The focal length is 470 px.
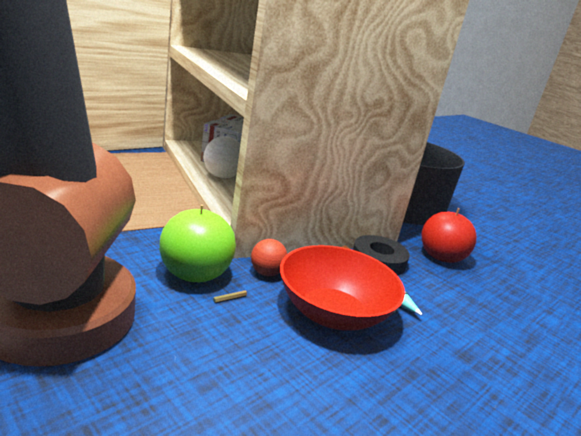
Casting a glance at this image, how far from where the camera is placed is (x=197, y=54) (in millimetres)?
728

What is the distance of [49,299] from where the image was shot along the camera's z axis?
342 millimetres

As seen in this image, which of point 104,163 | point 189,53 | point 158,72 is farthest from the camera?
point 158,72

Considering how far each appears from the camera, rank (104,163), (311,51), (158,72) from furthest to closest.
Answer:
(158,72) > (311,51) > (104,163)

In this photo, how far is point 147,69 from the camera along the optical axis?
0.777 m

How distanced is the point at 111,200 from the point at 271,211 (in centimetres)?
21.3

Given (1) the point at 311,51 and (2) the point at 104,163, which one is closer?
(2) the point at 104,163

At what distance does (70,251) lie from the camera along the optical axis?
1.064ft

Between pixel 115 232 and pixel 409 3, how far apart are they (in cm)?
37.7

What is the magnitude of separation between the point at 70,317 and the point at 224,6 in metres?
0.605

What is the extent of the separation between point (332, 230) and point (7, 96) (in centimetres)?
39.2

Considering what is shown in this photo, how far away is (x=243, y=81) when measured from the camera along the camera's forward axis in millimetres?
590

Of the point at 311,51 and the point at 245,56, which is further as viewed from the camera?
the point at 245,56

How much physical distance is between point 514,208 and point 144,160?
677 millimetres

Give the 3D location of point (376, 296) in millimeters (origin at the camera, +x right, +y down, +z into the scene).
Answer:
(92, 84, 500)

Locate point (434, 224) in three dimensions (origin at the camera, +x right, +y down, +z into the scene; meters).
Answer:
(0.188, 0.009, 0.614)

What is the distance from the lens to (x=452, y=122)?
5.199 feet

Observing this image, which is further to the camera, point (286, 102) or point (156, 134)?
point (156, 134)

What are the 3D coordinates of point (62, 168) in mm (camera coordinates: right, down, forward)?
(-159, -34, 327)

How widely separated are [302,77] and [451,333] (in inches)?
12.10

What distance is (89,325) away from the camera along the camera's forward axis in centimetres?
36.2

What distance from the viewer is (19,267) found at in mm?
330

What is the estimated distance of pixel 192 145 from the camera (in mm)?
843
